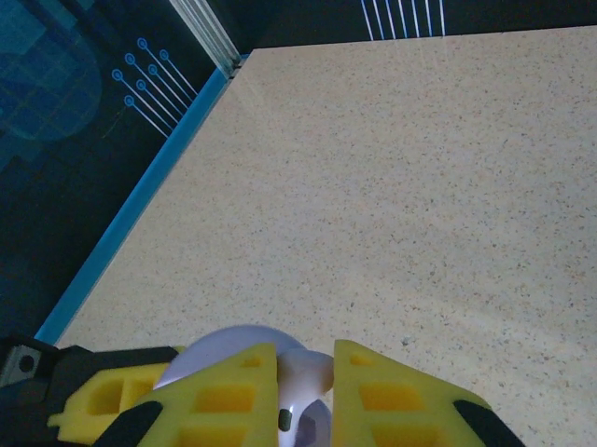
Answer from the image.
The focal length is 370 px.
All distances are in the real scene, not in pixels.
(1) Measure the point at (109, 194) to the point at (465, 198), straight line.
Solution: Best guess: 56.6 cm.
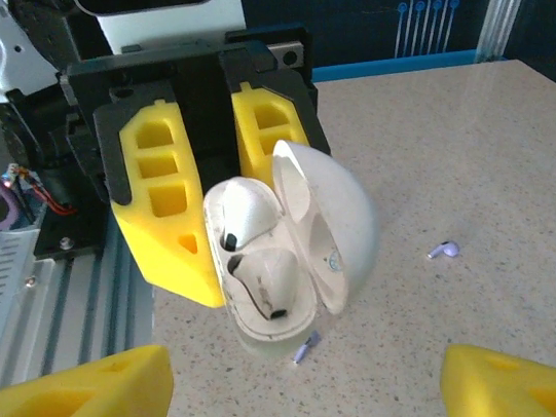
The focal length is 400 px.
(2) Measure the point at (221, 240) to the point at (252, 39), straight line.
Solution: Best guess: 9.6 cm.
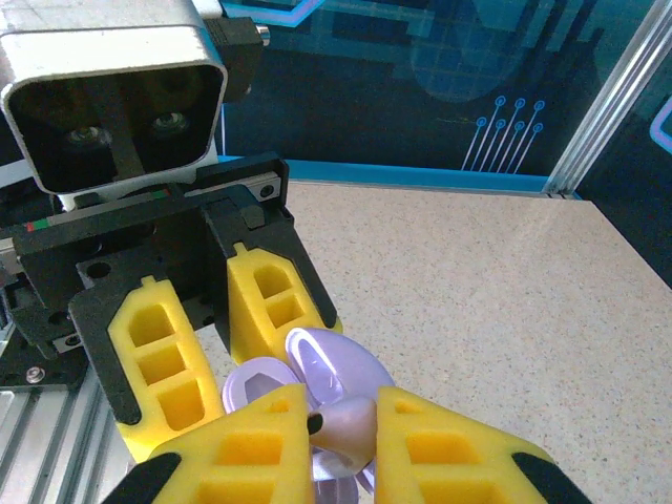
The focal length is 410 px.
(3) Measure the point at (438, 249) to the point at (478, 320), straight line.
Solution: Best guess: 12.5 cm.
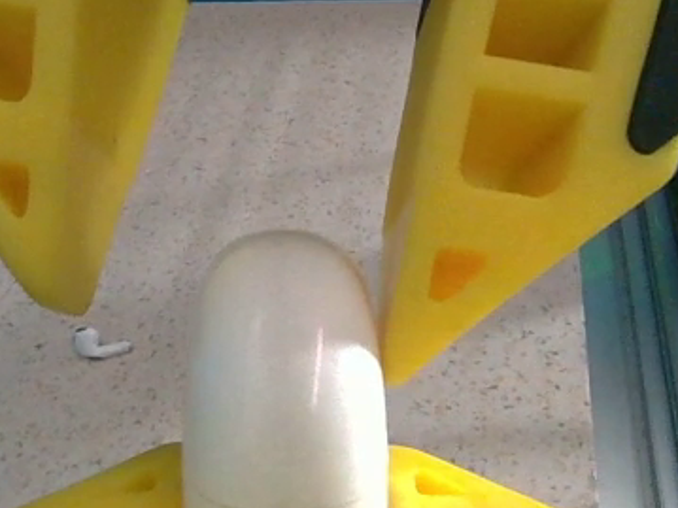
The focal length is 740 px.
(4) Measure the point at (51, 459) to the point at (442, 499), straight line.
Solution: Best guess: 32.6 cm.
